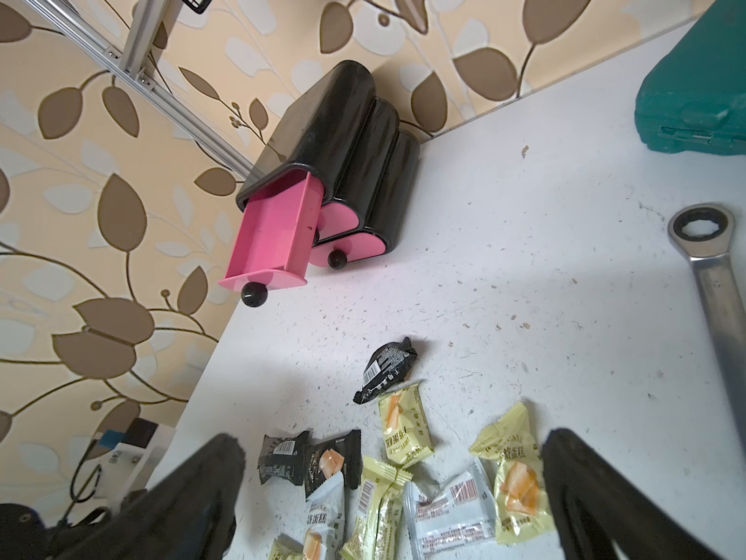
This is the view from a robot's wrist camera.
**Which side edge, left or right, could the teal tool case near (731, 96) reach with the shorter sideways trip?
Options: left | right**
right

**If fog creeps into the image from the top edge, which of the yellow packet near (404, 426) or the white packet near (324, 535) is swallowed first?
Options: the yellow packet | the white packet**
the yellow packet

